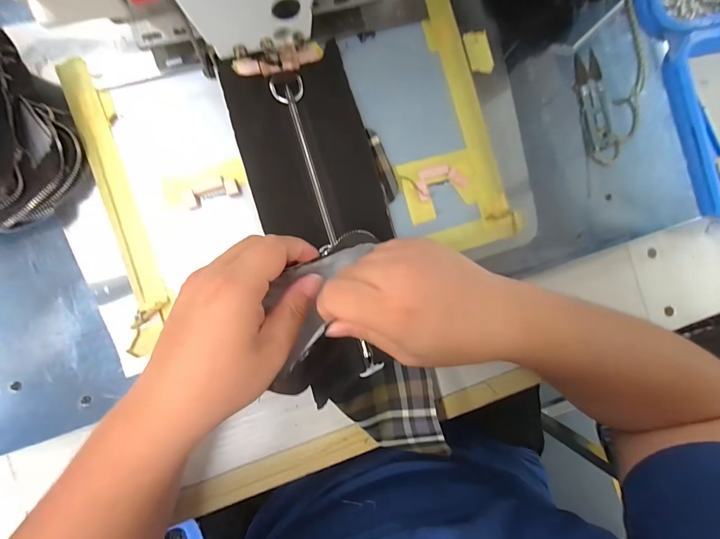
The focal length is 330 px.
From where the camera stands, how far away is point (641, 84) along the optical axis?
1.161 ft

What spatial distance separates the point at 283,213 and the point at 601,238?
32.7 cm

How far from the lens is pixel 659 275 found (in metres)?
0.369

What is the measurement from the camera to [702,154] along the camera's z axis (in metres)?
0.357

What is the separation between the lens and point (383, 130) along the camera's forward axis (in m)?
0.316

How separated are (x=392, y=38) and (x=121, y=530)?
0.442m

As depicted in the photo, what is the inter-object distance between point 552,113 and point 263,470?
18.38 inches

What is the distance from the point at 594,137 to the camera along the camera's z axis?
13.42 inches

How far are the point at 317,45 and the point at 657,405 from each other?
1.389ft

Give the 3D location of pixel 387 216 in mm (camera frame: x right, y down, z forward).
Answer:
(27, -49, 315)

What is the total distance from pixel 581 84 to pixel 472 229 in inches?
7.78

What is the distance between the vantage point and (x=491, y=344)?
225 millimetres

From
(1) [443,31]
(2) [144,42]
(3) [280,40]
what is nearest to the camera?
(3) [280,40]

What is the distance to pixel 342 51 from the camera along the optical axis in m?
0.321

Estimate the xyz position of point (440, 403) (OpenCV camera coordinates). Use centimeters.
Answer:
(8.3, 13.7, 33.4)

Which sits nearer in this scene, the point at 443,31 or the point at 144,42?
the point at 144,42

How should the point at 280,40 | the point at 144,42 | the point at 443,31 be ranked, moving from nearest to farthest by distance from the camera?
the point at 280,40, the point at 144,42, the point at 443,31

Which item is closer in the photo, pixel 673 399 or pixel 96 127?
pixel 673 399

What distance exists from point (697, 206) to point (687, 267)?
0.227 ft

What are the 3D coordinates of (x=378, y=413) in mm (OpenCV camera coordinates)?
(19, 139, 319)

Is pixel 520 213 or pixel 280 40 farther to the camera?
pixel 520 213

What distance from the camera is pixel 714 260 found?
381mm

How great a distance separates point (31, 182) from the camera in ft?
0.920
